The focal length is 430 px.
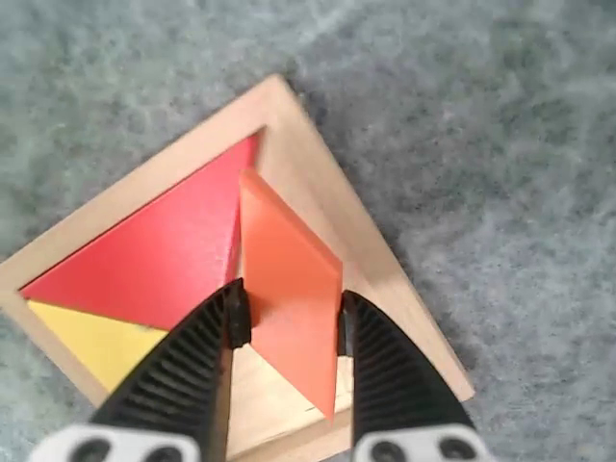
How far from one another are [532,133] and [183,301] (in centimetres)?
11.7

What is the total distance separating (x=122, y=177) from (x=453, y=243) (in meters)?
0.11

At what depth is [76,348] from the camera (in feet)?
0.50

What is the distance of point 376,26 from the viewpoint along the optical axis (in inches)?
4.62

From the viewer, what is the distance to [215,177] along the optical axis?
0.13 meters

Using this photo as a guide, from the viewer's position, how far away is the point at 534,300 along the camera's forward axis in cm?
14.2

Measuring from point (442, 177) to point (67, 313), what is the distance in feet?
0.43

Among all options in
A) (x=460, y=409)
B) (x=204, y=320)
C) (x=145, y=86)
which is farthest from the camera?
(x=145, y=86)

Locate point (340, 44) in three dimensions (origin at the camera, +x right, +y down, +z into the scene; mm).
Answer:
(6, -51, 120)

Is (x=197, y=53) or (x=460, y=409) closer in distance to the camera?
(x=460, y=409)

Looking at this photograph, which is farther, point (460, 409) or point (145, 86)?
point (145, 86)

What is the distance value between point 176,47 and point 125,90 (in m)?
0.02

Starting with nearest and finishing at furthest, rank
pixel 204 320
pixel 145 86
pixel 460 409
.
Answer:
pixel 460 409, pixel 204 320, pixel 145 86

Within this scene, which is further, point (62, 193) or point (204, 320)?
point (62, 193)

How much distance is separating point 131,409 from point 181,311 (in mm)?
63

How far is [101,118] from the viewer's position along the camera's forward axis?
0.13m

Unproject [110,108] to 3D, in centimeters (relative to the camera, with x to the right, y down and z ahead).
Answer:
(-6.2, -3.7, 13.1)

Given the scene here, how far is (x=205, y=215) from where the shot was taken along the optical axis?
0.429ft

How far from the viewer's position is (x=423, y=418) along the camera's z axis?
82mm

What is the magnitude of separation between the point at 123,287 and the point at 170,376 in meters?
0.06

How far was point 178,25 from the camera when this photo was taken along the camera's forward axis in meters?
0.12

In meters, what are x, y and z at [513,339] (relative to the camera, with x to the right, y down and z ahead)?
(0.066, 0.037, 0.148)

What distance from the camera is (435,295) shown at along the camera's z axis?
0.14m
